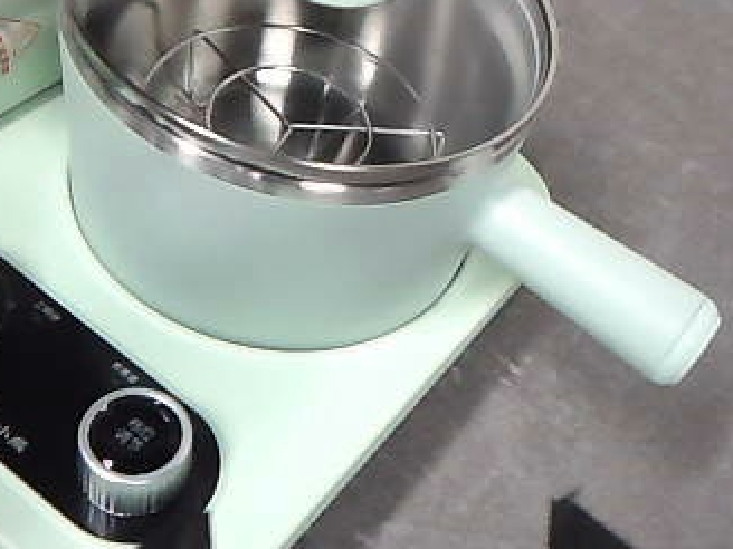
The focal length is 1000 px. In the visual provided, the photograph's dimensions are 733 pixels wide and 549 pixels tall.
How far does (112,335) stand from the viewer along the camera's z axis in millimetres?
335

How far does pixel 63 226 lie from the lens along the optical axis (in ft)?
1.172

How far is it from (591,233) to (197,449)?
0.464 feet

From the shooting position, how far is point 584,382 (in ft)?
1.424

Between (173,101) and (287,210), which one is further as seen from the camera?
(173,101)

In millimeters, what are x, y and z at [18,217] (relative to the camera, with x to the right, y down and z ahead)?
(-122, -20, 355)

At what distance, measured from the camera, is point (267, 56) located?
37.5 cm

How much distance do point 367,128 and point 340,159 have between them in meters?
0.016

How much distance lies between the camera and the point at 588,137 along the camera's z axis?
0.534 meters

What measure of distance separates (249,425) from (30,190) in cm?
12.0

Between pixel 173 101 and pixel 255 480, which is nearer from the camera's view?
pixel 255 480

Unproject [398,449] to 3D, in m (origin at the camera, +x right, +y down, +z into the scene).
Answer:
(0.013, 0.069, 0.395)

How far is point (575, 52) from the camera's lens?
0.576 m

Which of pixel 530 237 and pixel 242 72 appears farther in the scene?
pixel 242 72

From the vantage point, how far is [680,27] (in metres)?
0.612

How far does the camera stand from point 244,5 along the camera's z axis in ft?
1.195

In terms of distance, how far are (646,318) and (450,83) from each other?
116 millimetres
